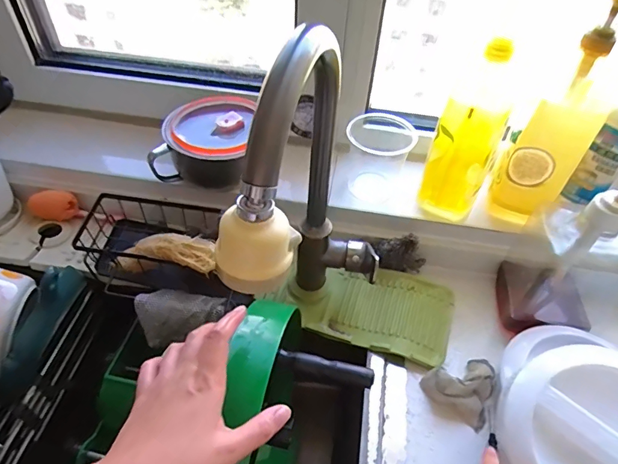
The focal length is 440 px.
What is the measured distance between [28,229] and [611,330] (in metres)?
0.869

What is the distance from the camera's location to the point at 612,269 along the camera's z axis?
1.679 ft

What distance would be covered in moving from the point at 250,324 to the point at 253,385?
67mm

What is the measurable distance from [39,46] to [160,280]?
1.474 feet

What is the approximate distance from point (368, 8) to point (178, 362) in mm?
492

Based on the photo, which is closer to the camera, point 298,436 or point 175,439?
point 175,439

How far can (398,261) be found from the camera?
0.632 meters

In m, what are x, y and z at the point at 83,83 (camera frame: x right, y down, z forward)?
(-0.400, -0.263, 0.780)

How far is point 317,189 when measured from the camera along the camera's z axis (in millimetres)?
504

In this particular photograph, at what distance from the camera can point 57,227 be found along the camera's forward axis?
0.666m

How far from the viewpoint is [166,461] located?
0.935 feet

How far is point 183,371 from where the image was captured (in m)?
0.349

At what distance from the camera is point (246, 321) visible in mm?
439

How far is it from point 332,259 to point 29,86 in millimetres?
603

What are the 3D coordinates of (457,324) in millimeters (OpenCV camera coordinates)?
(210, 131, 621)

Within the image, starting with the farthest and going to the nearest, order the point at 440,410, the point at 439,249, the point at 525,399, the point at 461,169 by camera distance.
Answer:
1. the point at 439,249
2. the point at 461,169
3. the point at 440,410
4. the point at 525,399

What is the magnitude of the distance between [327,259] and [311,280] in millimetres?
59

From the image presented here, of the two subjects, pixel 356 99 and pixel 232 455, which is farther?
pixel 356 99

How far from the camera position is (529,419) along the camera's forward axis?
0.446 meters

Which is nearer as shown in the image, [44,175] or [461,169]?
[461,169]

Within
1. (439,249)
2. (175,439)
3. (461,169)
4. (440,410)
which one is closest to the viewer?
(175,439)

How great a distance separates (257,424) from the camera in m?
0.332

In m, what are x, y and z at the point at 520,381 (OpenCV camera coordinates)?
(0.228, 0.162, 0.474)
